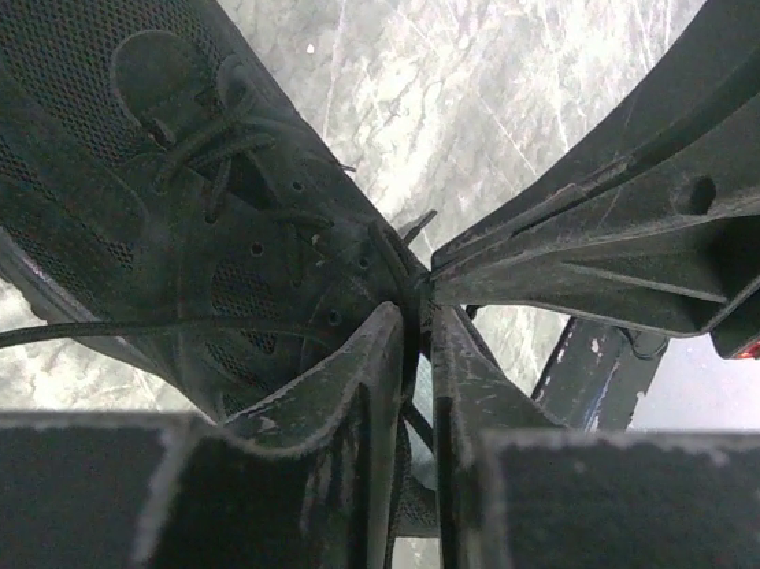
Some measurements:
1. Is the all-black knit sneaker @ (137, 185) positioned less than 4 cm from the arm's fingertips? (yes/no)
no
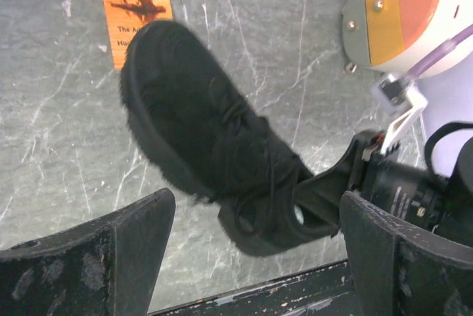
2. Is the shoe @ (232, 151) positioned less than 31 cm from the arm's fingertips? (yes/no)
yes
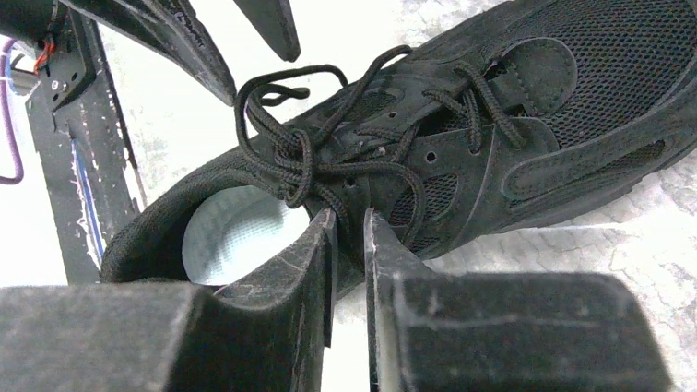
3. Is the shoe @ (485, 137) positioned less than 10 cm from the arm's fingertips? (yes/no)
yes
